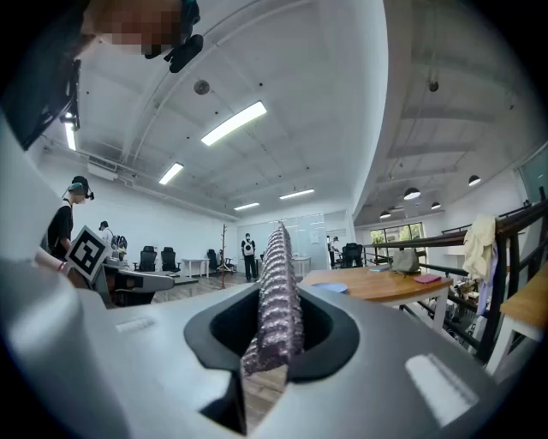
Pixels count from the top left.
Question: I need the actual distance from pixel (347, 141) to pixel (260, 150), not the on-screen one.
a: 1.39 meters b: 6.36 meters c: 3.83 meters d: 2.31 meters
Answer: d

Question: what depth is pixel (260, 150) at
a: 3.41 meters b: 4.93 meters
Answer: a

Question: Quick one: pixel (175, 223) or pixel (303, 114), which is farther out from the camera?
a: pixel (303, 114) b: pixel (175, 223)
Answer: b

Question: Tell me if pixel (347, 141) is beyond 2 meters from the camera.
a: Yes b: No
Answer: a

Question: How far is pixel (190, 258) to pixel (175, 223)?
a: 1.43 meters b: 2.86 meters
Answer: a

